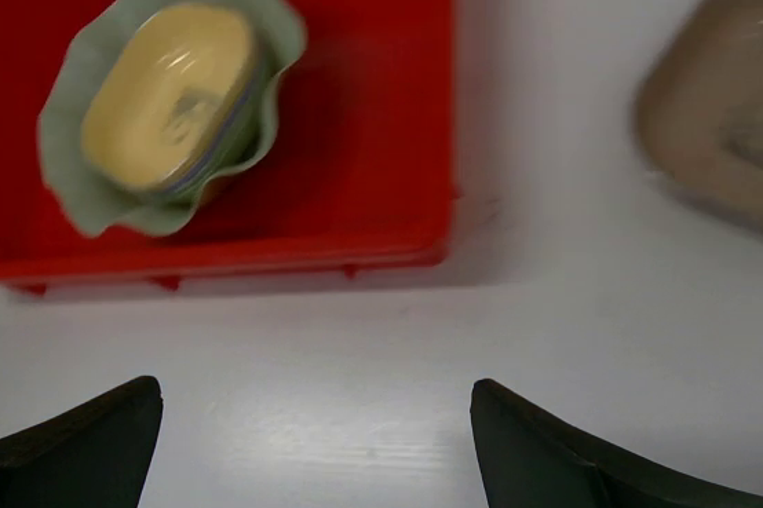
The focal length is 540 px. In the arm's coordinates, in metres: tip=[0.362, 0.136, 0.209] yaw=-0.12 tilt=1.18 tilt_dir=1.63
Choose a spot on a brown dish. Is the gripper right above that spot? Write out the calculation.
Brown dish: pixel (700, 101)
Where the gripper would land: (457, 435)
Offset right in the image ≈ 0.149 m
Offset up in the image ≈ 0.182 m
Image right, in the arm's axes = (cos(yaw), sin(yaw)) = (cos(-0.12), sin(-0.12)) = (0.993, -0.120)
Image up, in the arm's axes = (-sin(yaw), cos(yaw)) = (0.120, 0.993)
Move = offset right × image right + offset up × image up = 0.149 × (0.993, -0.120) + 0.182 × (0.120, 0.993) = (0.170, 0.163) m
Goal = tip + move = (0.362, 0.136) + (0.170, 0.163) = (0.532, 0.299) m
Length of the move = √(0.170² + 0.163²) = 0.236 m
Lined up (within 0.02 m)? 0.236 ≥ 0.02, so no
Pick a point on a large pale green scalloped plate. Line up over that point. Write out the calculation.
Large pale green scalloped plate: pixel (94, 204)
Where the gripper would land: (457, 435)
Offset right in the image ≈ -0.244 m
Offset up in the image ≈ 0.169 m
Image right, in the arm's axes = (cos(yaw), sin(yaw)) = (cos(-0.12), sin(-0.12)) = (0.993, -0.120)
Image up, in the arm's axes = (-sin(yaw), cos(yaw)) = (0.120, 0.993)
Move = offset right × image right + offset up × image up = -0.244 × (0.993, -0.120) + 0.169 × (0.120, 0.993) = (-0.222, 0.197) m
Goal = tip + move = (0.362, 0.136) + (-0.222, 0.197) = (0.140, 0.333) m
Length of the move = √((-0.222)² + 0.197²) = 0.297 m
Lined up to begin with (within 0.02 m)? 0.297 ≥ 0.02, so no
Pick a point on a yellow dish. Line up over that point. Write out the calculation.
Yellow dish: pixel (176, 80)
Where the gripper would land: (457, 435)
Offset right in the image ≈ -0.196 m
Offset up in the image ≈ 0.277 m
Image right, in the arm's axes = (cos(yaw), sin(yaw)) = (cos(-0.12), sin(-0.12)) = (0.993, -0.120)
Image up, in the arm's axes = (-sin(yaw), cos(yaw)) = (0.120, 0.993)
Move = offset right × image right + offset up × image up = -0.196 × (0.993, -0.120) + 0.277 × (0.120, 0.993) = (-0.161, 0.299) m
Goal = tip + move = (0.362, 0.136) + (-0.161, 0.299) = (0.201, 0.435) m
Length of the move = √((-0.161)² + 0.299²) = 0.340 m
Lined up to begin with (within 0.02 m)? 0.340 ≥ 0.02, so no
